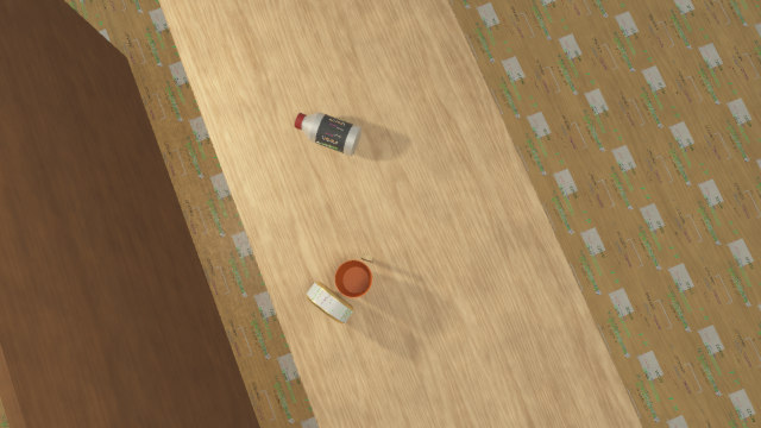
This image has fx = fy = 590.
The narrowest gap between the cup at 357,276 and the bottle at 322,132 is 8 in.
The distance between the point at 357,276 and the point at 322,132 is 11 in.
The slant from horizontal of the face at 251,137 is 0°.
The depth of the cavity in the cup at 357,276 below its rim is 3 in.
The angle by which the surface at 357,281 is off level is 0°.
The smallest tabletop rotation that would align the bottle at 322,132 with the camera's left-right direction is 21°.
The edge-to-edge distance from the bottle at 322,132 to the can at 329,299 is 9 in.
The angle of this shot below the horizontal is 82°.
